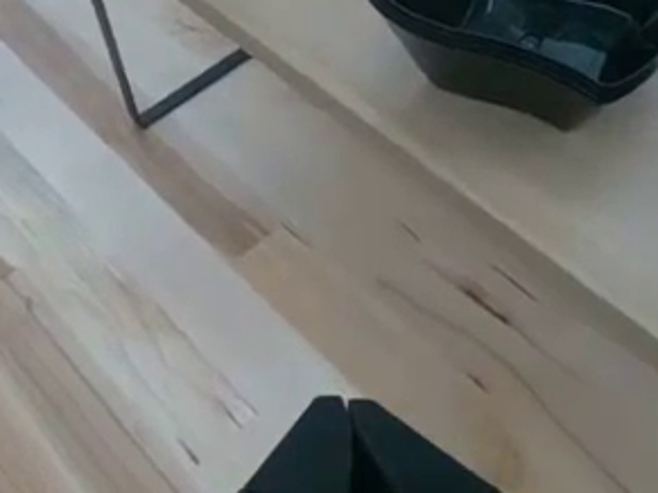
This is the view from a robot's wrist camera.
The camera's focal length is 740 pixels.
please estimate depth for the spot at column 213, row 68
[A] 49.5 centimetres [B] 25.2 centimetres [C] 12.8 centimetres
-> A
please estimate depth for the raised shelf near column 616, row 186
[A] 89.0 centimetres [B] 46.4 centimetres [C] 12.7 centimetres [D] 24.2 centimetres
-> D
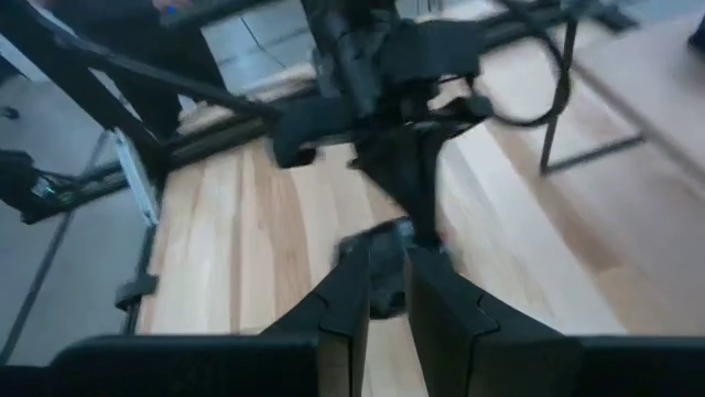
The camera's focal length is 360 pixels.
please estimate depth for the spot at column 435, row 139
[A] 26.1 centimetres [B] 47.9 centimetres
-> A
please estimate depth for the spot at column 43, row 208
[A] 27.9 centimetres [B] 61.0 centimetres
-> B
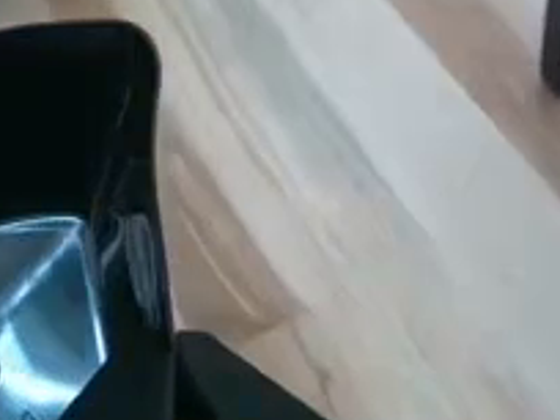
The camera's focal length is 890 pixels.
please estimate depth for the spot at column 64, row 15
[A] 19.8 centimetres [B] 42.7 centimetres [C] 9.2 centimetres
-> B
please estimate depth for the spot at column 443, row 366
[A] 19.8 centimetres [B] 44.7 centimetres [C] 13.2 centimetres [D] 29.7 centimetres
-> D
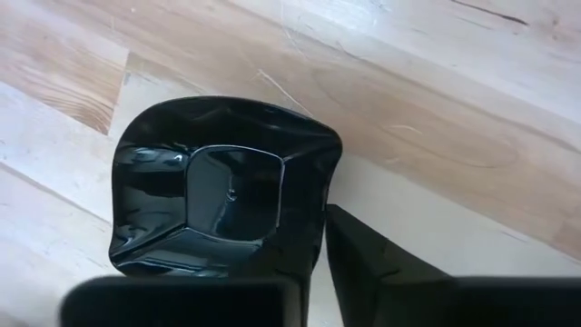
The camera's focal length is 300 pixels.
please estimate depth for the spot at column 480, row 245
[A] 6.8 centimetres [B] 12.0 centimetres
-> B
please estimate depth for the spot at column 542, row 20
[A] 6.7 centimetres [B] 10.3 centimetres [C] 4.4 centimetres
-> B
